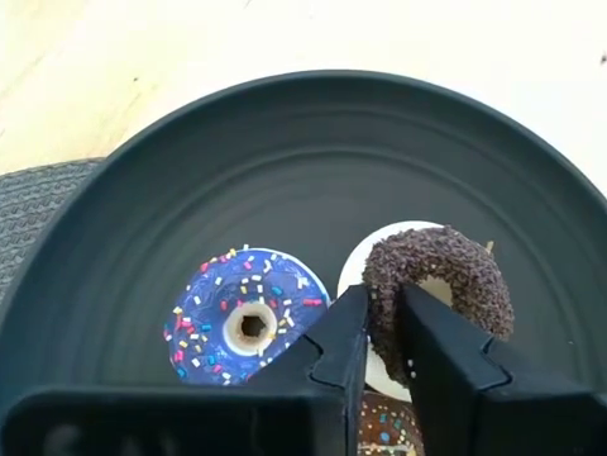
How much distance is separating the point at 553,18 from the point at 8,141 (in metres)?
0.244

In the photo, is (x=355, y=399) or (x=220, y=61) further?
(x=220, y=61)

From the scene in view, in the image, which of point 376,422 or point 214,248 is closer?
point 376,422

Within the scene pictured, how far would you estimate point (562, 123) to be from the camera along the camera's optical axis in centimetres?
17.3

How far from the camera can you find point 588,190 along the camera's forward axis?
0.422ft

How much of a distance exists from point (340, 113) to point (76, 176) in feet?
0.337

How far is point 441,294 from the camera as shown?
0.358 ft

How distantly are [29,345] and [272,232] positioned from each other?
0.079 m

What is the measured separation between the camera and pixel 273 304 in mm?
127

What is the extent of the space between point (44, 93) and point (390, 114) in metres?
0.139

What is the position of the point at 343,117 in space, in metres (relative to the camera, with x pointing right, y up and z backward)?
(0.015, 0.040, -0.148)

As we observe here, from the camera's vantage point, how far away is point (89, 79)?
0.175m

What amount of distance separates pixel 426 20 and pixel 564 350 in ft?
0.494

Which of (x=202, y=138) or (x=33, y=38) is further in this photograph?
(x=33, y=38)

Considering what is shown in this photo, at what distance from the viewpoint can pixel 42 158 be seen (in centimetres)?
16.6

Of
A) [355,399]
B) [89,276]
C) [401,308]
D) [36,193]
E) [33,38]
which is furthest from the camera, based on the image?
[33,38]

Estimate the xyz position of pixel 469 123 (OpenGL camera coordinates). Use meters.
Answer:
(0.059, 0.037, -0.141)

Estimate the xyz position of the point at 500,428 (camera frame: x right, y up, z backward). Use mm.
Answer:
(25, -26, -50)

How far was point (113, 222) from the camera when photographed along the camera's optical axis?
13.6 centimetres

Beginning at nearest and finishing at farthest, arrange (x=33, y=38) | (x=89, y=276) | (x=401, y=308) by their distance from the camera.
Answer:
(x=401, y=308) → (x=89, y=276) → (x=33, y=38)

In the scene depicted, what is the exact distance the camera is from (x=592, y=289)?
13.1cm

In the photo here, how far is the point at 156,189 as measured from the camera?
14.1 cm

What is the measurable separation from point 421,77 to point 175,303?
13.7 cm
